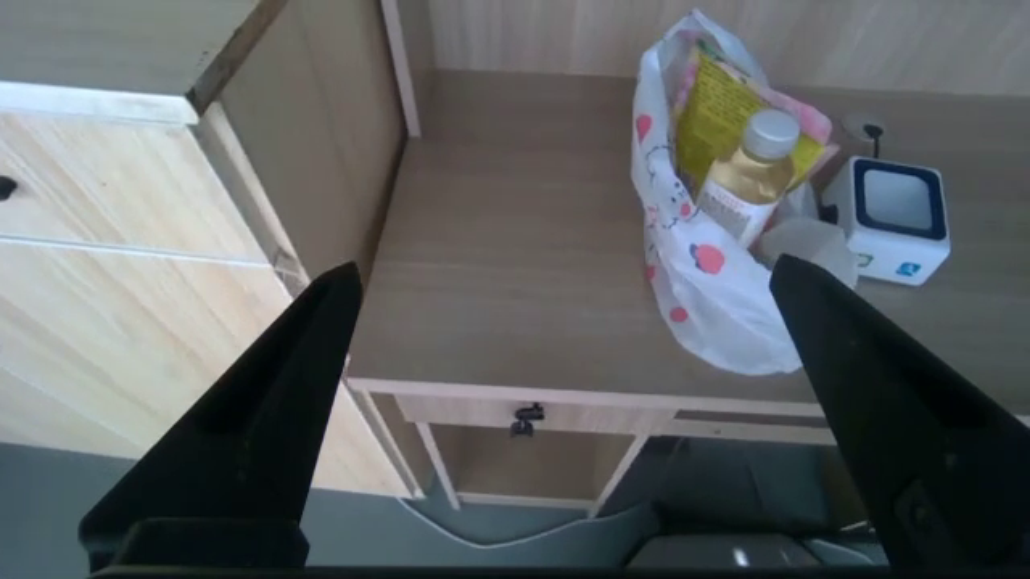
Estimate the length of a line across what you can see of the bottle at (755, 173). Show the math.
Physical span ~ 5.6 cm
Endpoints: (724, 156), (784, 190)
Span in the image = sqrt((784 - 724)**2 + (190 - 156)**2) = 69 px
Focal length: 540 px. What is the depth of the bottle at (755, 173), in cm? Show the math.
Distance = focal length * physical span / span in the image = 540 * 5.6 / 69 = 43.8 cm
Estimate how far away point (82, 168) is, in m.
0.344
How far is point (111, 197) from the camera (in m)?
0.364
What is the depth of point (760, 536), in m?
1.067
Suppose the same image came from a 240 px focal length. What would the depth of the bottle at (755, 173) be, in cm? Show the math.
Distance = focal length * physical span / span in the image = 240 * 5.6 / 69 = 19.5 cm
